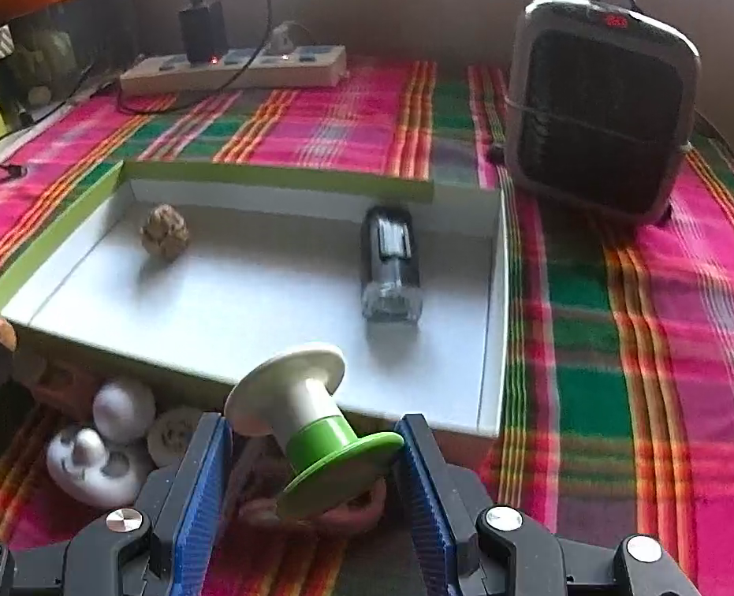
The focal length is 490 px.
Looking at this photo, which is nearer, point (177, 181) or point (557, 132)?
point (557, 132)

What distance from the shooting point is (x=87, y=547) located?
2.47 inches

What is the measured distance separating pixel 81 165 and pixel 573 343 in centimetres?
39.2

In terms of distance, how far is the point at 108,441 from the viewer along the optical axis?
15.9 centimetres

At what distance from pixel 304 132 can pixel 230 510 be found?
0.994 feet

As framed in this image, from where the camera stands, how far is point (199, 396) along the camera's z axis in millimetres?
167

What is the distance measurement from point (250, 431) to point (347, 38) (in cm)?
56.9

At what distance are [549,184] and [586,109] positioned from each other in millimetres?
56

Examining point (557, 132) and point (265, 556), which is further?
point (557, 132)

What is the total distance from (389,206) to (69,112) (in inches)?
17.88

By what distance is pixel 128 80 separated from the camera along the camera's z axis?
46.4 centimetres

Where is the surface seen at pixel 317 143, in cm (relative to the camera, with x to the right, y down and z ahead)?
(-3.6, -11.9, 35.9)

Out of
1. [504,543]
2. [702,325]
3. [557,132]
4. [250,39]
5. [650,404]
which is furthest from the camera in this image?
[250,39]

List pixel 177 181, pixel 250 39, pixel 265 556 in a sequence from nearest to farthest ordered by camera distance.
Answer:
pixel 265 556
pixel 177 181
pixel 250 39

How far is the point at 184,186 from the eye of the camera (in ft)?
0.944

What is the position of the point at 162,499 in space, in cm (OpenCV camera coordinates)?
(-3.8, 3.8, 8.0)

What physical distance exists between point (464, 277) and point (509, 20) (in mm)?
418

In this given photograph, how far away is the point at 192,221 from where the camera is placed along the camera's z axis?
28.4 centimetres

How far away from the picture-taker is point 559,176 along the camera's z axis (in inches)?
10.96

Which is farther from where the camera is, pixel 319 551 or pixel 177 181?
pixel 177 181

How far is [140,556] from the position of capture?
0.067m

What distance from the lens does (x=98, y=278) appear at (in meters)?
0.247

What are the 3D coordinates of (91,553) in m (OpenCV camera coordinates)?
(-0.044, 0.042, 0.062)
